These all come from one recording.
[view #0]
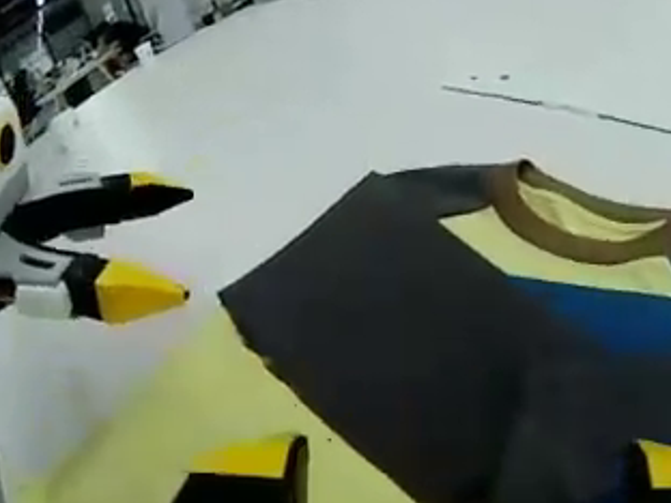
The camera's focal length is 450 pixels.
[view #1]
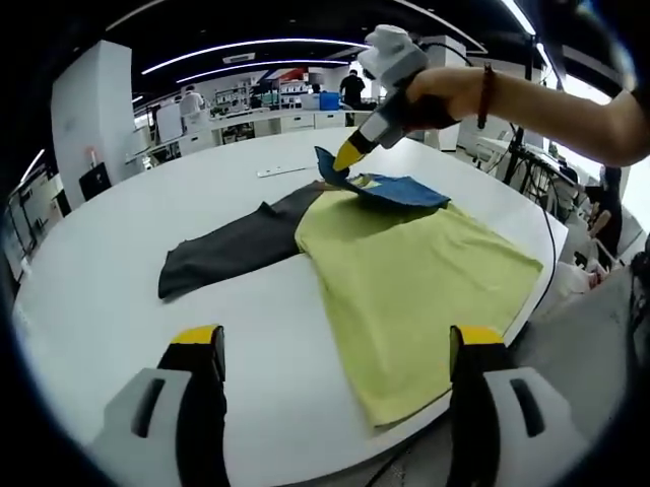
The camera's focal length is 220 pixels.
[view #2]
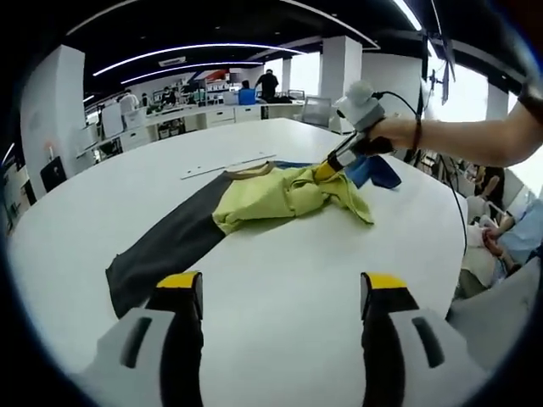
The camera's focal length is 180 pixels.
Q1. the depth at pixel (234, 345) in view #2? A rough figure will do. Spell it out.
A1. One hundred thirty-three millimetres.

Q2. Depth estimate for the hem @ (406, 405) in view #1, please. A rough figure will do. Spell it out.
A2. One hundred thirty-three millimetres.

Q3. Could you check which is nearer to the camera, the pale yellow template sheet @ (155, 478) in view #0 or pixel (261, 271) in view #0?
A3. The pale yellow template sheet @ (155, 478) in view #0.

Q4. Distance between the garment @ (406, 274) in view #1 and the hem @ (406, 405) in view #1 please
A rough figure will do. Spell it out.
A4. One hundred fifty-nine millimetres.

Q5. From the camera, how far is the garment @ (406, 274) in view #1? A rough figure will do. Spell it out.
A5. Two hundred fifty-five millimetres.

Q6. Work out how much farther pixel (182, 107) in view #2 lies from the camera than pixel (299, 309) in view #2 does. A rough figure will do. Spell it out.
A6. Three thousand eight hundred eight millimetres.

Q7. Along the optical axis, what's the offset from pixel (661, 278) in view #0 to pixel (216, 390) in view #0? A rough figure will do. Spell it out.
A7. Fifty-nine millimetres.

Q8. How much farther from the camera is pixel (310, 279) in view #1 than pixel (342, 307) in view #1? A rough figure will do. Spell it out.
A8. Thirty-three millimetres.

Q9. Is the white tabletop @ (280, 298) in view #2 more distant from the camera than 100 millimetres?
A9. Yes.

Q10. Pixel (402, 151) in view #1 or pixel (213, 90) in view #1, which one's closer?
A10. Pixel (402, 151) in view #1.

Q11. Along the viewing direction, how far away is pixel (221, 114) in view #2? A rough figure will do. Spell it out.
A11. Two thousand eighty-four millimetres.

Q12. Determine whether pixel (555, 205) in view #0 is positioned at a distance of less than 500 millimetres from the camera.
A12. Yes.

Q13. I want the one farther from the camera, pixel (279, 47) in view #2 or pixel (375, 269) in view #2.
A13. Pixel (279, 47) in view #2.

